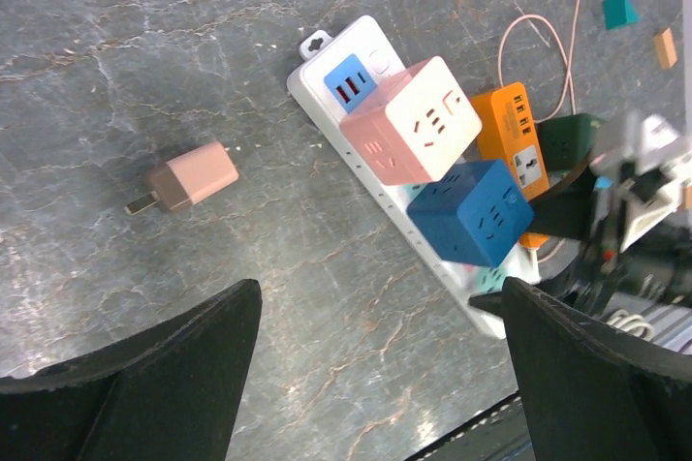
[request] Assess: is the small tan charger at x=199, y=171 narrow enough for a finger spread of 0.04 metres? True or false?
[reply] True
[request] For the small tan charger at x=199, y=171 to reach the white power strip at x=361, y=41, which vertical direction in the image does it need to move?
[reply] Up
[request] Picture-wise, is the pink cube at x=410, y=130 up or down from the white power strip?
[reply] Down
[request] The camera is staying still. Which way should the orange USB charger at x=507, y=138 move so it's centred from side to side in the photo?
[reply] Left
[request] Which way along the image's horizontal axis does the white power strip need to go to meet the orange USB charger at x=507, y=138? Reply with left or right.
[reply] Right
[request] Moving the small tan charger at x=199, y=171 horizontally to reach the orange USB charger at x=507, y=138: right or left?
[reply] Right
